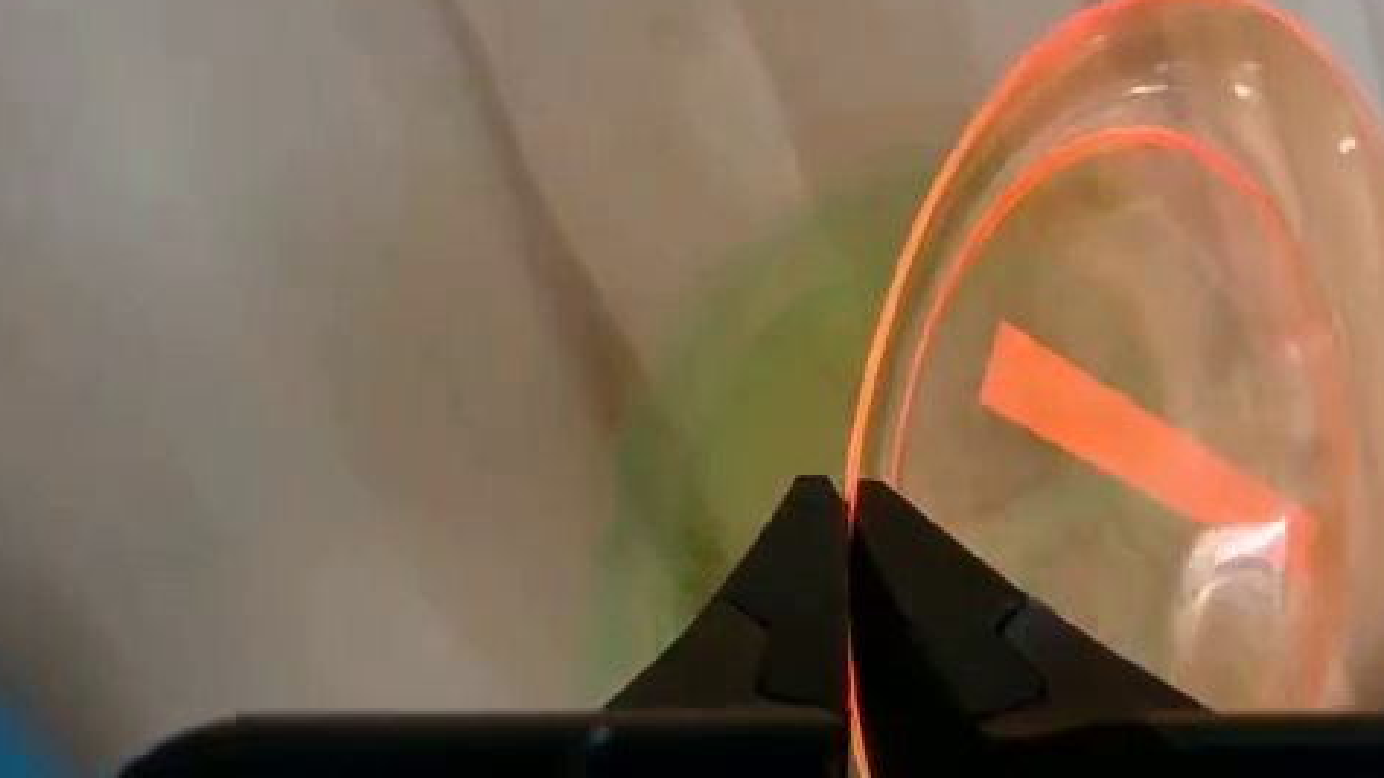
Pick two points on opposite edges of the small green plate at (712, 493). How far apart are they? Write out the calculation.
Physical size ~ 11.1 cm
Opposite edges: (598, 693), (879, 182)
Size in the image = sqrt((879 - 598)**2 + (693 - 182)**2) = 583 px
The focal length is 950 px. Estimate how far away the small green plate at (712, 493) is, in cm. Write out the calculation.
Depth = focal length * physical size / size in the image = 950 * 11.1 / 583 = 18.1 cm
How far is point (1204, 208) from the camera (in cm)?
22.4
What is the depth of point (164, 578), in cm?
14.4
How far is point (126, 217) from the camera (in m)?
0.14
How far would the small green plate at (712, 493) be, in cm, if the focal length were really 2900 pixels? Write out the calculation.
Depth = focal length * physical size / size in the image = 2900 * 11.1 / 583 = 55.2 cm
